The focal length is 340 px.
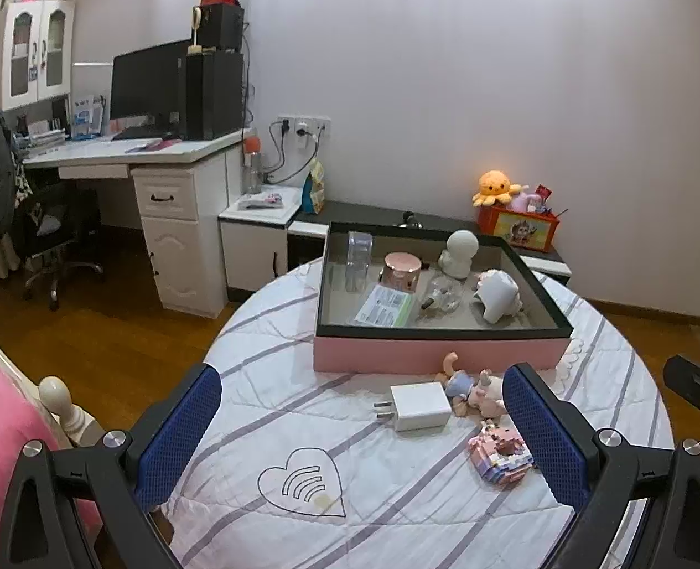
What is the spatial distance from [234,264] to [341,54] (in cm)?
101.8

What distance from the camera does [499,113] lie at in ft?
4.079

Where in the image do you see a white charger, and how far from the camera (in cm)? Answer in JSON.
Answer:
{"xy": [418, 405], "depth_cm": 27.9}

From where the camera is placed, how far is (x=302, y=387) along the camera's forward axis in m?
0.309

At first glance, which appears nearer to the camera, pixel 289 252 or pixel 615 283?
pixel 289 252

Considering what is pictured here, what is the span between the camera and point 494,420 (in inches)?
11.38

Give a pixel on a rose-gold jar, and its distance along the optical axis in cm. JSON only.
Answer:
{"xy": [402, 272], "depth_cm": 40.1}

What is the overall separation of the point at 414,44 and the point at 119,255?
1.959 meters

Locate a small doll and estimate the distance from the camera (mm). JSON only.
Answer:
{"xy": [464, 387], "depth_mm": 299}

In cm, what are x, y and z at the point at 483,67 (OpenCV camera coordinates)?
(56.4, -91.1, 115.1)

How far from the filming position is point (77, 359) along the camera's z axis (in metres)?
1.069

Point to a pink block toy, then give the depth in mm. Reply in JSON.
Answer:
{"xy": [500, 453], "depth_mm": 244}

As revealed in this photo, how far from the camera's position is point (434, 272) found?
0.499m

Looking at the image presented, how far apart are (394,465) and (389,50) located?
4.806 feet

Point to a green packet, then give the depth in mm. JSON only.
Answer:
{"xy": [387, 306], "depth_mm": 371}

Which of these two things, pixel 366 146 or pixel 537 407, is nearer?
pixel 537 407

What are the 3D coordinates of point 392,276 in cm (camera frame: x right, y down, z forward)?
(5.1, -1.0, 40.7)

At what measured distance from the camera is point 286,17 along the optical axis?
114.2 cm

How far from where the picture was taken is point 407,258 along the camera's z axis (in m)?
0.422

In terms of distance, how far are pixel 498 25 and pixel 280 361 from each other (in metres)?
1.522

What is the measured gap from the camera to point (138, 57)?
44.94 inches

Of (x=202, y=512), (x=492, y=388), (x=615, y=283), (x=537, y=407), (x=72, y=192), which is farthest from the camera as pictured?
(x=615, y=283)

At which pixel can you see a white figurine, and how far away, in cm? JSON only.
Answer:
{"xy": [459, 253], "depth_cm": 47.1}
